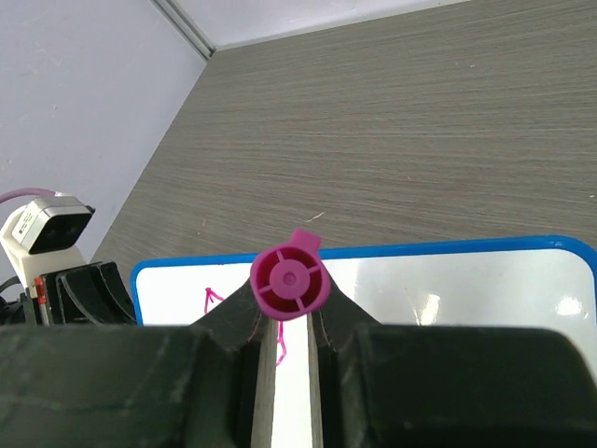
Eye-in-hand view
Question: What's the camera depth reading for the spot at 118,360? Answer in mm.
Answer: 32 mm

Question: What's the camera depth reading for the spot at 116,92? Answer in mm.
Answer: 673 mm

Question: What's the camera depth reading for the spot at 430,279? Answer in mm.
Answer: 185 mm

